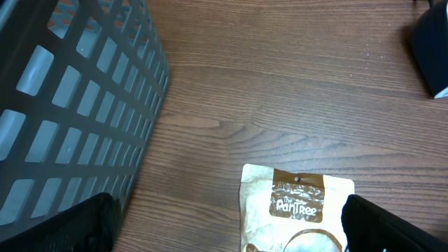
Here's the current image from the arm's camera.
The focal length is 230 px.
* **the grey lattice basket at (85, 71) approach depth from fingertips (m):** 0.094
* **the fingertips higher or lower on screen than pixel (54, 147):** lower
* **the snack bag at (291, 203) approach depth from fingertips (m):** 0.166
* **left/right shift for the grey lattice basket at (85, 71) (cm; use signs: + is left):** 10.1
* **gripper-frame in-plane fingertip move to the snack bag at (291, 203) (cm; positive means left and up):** (-9.4, -16.3)
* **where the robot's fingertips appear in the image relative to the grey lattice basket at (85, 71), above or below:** below
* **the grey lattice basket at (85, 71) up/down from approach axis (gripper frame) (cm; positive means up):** 3.6
